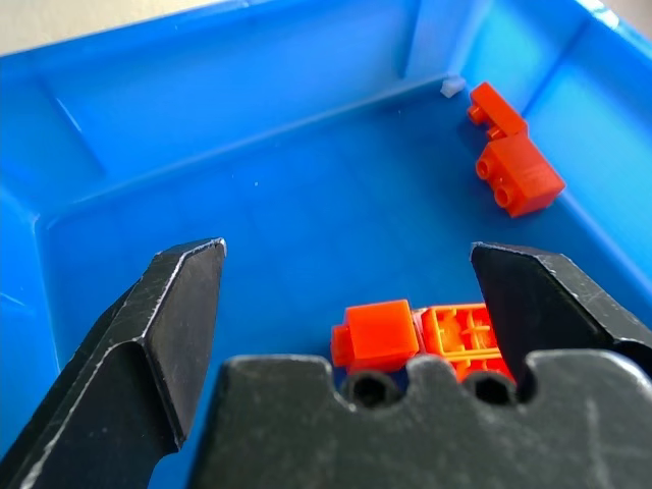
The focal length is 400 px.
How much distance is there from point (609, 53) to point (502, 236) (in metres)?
0.08

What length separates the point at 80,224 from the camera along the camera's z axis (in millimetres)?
178

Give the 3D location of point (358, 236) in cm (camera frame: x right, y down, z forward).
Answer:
(1.6, -0.3, 17.4)

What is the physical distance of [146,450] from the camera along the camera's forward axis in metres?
0.06

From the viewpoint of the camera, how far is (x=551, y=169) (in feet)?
0.56

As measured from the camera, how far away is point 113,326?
2.41 inches

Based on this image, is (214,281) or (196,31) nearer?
(214,281)

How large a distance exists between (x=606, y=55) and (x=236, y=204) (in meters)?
0.16

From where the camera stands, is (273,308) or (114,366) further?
(273,308)

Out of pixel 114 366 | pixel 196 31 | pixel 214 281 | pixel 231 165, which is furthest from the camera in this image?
pixel 231 165

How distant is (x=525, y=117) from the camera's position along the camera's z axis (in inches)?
7.55

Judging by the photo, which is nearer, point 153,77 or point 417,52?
point 153,77

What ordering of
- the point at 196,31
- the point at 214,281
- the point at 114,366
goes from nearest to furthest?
the point at 114,366
the point at 214,281
the point at 196,31

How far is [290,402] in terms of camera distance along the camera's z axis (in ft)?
0.16

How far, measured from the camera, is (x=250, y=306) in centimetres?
15.6

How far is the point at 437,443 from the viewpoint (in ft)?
0.14

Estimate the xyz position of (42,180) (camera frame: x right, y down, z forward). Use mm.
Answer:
(-114, -26, 163)

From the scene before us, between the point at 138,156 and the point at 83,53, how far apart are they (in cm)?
4.7

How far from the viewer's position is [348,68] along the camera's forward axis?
0.19 metres

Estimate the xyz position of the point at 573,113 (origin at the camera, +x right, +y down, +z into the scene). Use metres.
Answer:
(0.108, -0.056, 0.170)

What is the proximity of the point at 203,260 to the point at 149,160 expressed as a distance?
0.11 meters

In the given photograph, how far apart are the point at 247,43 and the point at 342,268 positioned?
0.10 metres

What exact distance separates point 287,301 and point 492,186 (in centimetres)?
10.7
